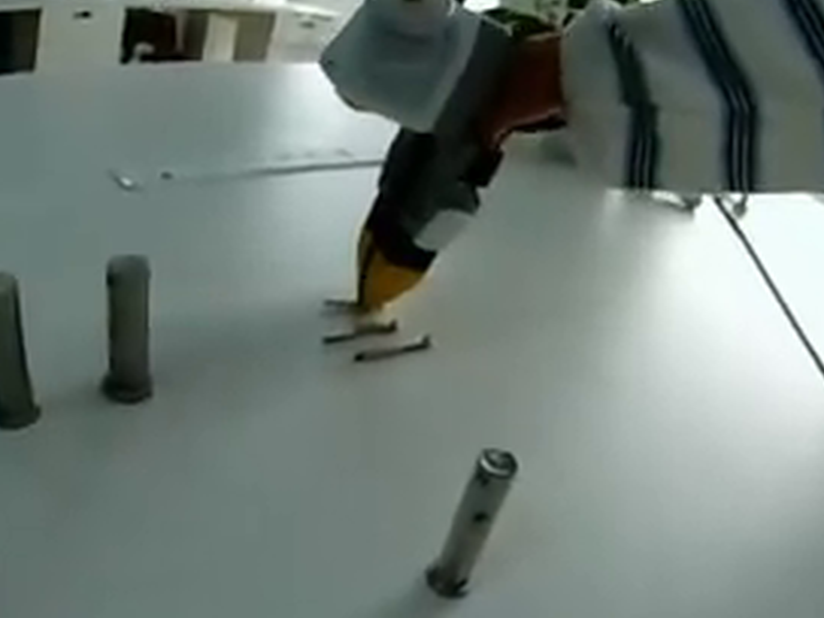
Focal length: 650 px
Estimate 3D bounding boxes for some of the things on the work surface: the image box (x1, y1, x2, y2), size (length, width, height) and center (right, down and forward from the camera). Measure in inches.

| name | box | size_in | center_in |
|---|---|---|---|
| metal cylinder | [427, 448, 518, 597] | [0.6, 0.4, 2.5] | [0.7, 3.0, 8.3] |

